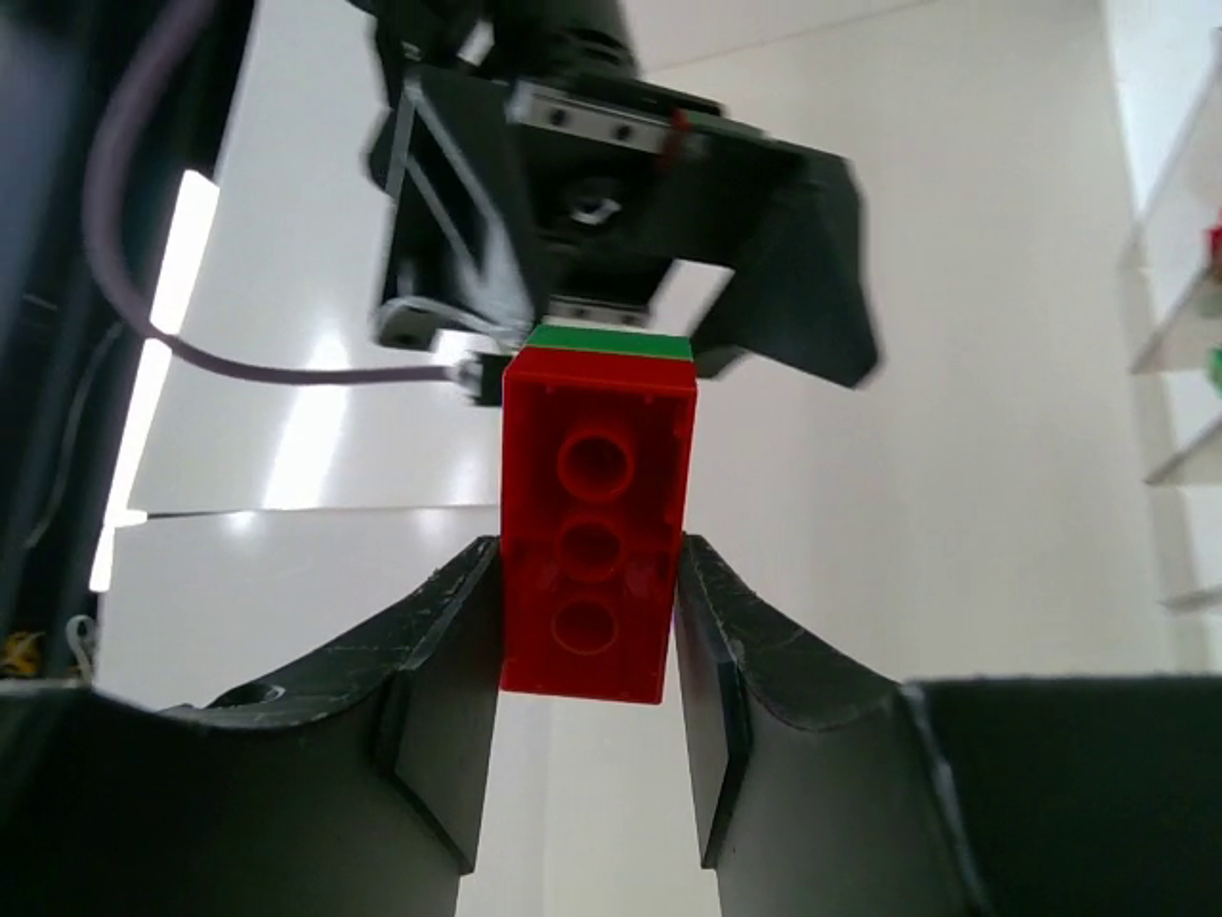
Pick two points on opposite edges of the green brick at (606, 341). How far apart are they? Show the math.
Physical span ≈ 3.0 cm
Opposite edges: (532, 335), (690, 348)
Span in the image = sqrt((690 - 532)^2 + (348 - 335)^2) = 159 px
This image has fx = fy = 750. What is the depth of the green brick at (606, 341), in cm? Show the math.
Depth = focal length * physical span / span in the image = 750 * 3.0 / 159 = 14.2 cm
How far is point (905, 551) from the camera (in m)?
0.659
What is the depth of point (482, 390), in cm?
31.9
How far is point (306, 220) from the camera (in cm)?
101.9
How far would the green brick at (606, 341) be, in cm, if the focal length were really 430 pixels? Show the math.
Depth = focal length * physical span / span in the image = 430 * 3.0 / 159 = 8.1 cm
